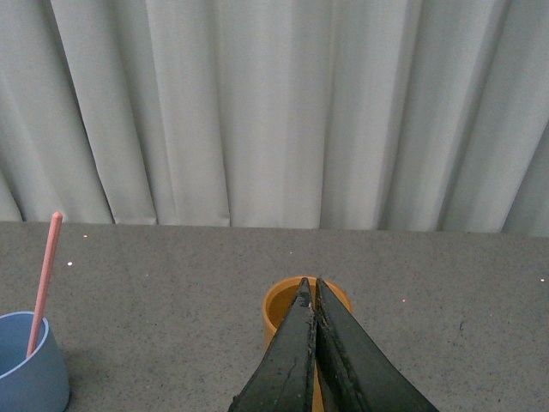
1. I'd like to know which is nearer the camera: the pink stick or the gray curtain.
Pretty sure it's the pink stick.
